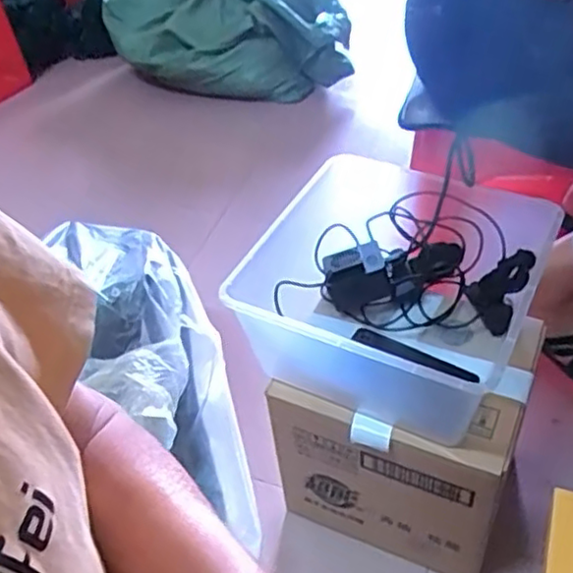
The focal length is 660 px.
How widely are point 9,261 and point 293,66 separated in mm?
1638

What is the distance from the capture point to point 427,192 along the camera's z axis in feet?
2.72

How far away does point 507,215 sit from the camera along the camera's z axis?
2.594 ft

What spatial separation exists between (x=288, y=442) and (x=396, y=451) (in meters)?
0.16

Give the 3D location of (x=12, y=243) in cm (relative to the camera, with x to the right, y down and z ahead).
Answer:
(-12.5, -2.0, 30.0)

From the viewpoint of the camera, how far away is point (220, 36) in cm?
183.3

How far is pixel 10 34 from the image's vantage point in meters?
2.16

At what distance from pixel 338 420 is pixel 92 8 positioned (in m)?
1.95

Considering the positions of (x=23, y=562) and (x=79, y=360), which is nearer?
(x=23, y=562)

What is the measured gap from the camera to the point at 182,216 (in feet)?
7.32

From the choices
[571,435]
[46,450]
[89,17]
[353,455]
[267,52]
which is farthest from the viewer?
[89,17]

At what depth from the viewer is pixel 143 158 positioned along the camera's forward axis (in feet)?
7.49

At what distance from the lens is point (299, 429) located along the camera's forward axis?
0.80 m

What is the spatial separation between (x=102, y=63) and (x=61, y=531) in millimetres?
2316

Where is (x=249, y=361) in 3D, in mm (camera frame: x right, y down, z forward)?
(-110, 221, 1946)

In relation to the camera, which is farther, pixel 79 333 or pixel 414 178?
pixel 414 178

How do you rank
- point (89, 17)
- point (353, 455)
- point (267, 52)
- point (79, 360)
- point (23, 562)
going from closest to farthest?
point (23, 562) → point (79, 360) → point (353, 455) → point (267, 52) → point (89, 17)

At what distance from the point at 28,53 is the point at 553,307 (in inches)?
76.94

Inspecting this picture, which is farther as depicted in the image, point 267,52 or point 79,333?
point 267,52

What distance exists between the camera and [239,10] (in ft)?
5.91

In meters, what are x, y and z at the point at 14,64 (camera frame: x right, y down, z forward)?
(-0.905, -0.739, 2.187)

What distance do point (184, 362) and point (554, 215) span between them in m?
0.53

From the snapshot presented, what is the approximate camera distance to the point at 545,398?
1086mm
